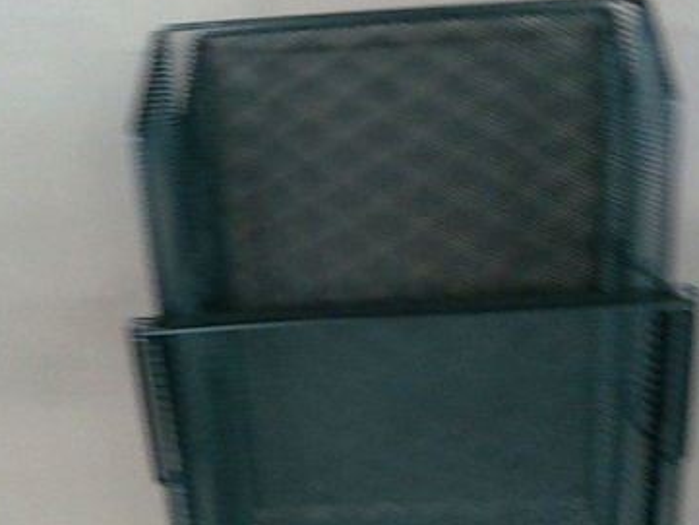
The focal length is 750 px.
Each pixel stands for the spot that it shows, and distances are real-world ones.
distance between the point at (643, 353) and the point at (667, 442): 45mm.
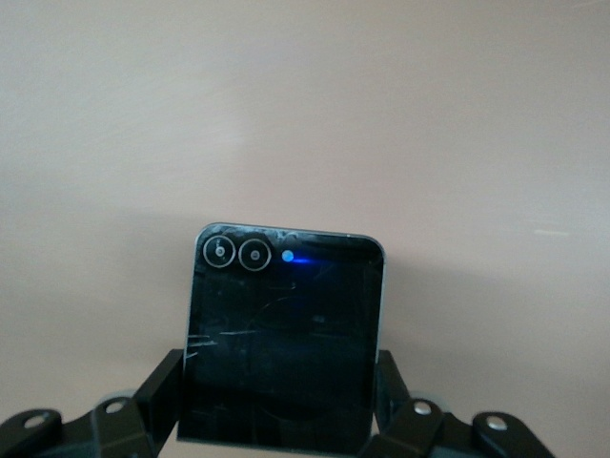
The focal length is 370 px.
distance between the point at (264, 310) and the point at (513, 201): 164mm.
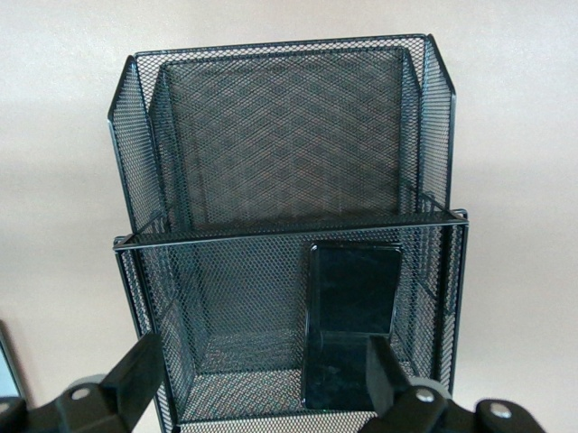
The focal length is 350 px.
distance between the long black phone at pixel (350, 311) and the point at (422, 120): 174mm.
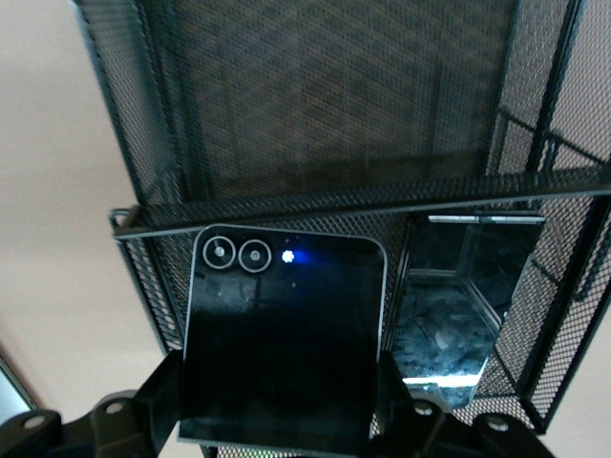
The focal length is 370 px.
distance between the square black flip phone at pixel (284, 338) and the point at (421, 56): 231mm.
